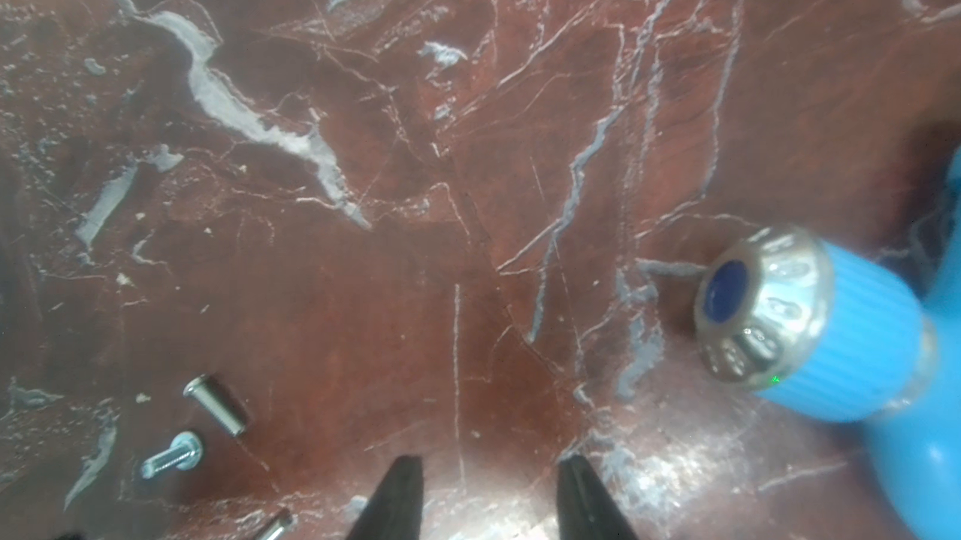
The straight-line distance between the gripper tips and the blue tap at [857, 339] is 8 centimetres.
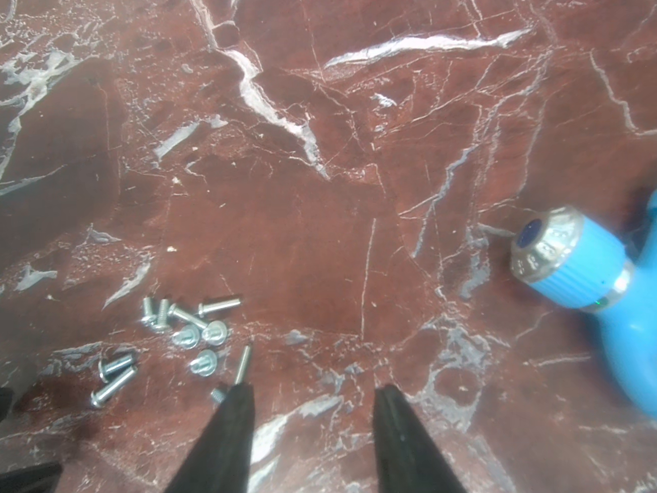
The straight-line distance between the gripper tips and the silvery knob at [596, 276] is 13 centimetres.
